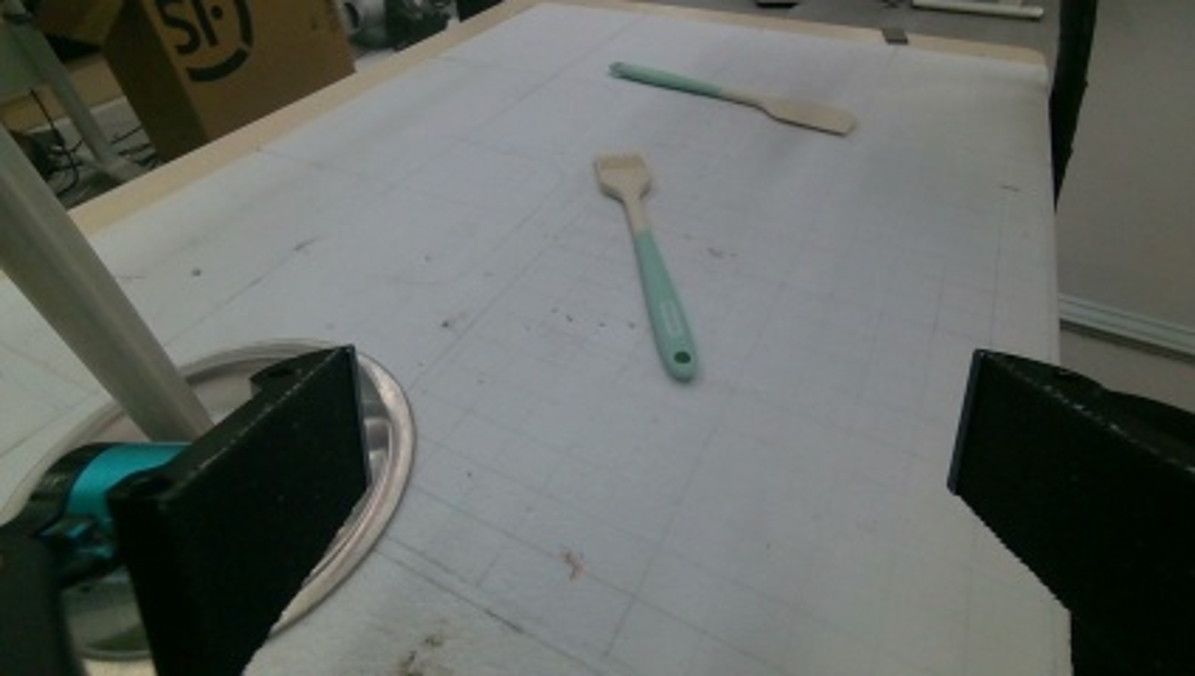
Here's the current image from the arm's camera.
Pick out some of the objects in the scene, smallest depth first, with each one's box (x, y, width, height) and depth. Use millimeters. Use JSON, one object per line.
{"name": "white pole", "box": [0, 130, 211, 309], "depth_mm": 158}
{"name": "round metal plate", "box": [59, 341, 355, 335], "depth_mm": 189}
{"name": "green spatula", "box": [609, 62, 248, 73], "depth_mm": 447}
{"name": "brown cardboard box", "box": [39, 0, 313, 158], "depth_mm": 1407}

